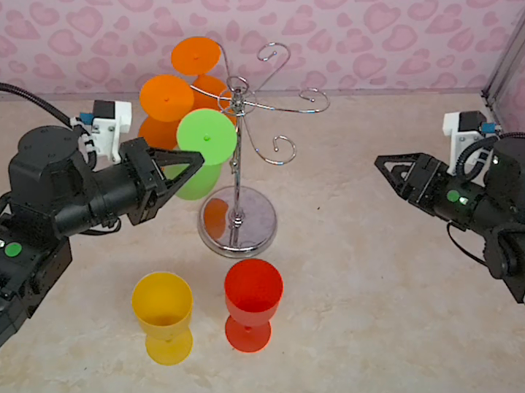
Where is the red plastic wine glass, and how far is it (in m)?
(253, 289), 0.764 m
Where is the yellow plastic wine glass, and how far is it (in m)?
(161, 300), 0.804 m
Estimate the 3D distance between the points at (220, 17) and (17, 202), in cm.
69.5
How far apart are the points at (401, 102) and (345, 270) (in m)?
0.45
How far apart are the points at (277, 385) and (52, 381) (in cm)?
34.8
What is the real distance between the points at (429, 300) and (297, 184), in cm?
31.3
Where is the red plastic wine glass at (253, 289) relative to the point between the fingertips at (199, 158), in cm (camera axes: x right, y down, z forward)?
7.4, 18.7, 9.4
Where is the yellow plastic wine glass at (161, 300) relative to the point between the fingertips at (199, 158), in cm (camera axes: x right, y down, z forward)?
-5.8, 21.4, 13.5
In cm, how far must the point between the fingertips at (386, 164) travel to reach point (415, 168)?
7.1
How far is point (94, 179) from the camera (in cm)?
59.2
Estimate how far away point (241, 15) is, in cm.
110.9
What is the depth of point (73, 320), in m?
0.92
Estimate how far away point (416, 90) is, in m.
1.25
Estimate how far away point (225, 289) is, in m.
0.77
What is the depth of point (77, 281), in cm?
94.5
